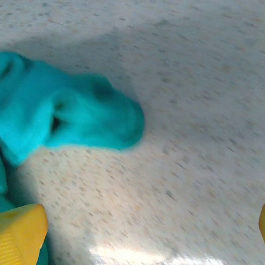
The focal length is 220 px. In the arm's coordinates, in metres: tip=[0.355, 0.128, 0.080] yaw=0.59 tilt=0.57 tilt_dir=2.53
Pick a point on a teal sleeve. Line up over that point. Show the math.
Teal sleeve: at (65, 116)
Where the gripper would land: (172, 187)
Gap right in the image ≈ -0.069 m
Gap up in the image ≈ 0.052 m
Image right, in the arm's axes = (cos(yaw), sin(yaw)) = (cos(0.59), sin(0.59)) = (0.831, 0.556)
Image up, in the arm's axes = (-sin(yaw), cos(yaw)) = (-0.556, 0.831)
Move = gap right × image right + gap up × image up = -0.069 × (0.831, 0.556) + 0.052 × (-0.556, 0.831) = (-0.086, 0.005) m
Target = tip + move = (0.355, 0.128) + (-0.086, 0.005) = (0.269, 0.133) m
Distance to move = √((-0.086)² + 0.005²) = 0.086 m
Already lined up (within 0.02 m)? 0.086 ≥ 0.02, so no
